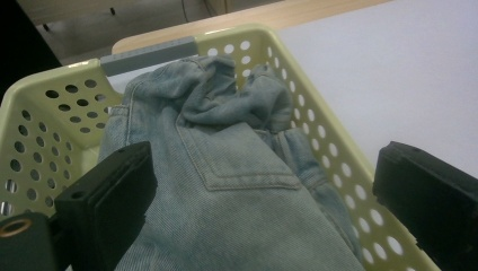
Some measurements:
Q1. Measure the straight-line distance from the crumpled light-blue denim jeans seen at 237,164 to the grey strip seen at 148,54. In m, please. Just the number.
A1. 0.124

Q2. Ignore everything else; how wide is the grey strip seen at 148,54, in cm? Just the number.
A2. 1.6

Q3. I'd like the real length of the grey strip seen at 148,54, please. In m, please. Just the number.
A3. 0.078

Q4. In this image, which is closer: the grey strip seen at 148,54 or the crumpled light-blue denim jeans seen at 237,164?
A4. crumpled light-blue denim jeans

